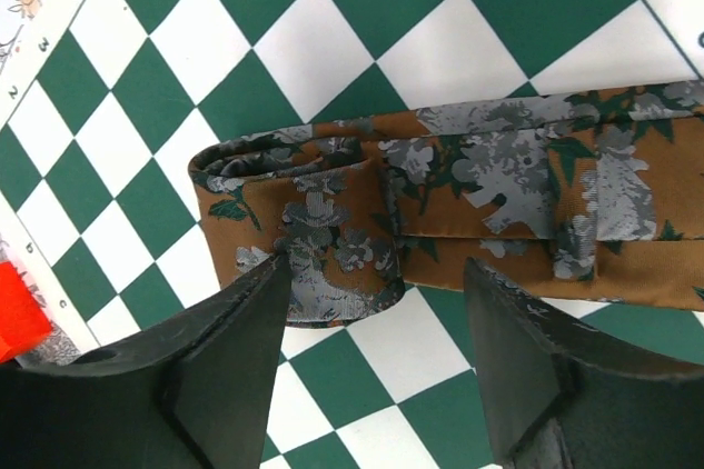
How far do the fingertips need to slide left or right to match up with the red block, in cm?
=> left: 20.9 cm
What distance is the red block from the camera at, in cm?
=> 26.5 cm
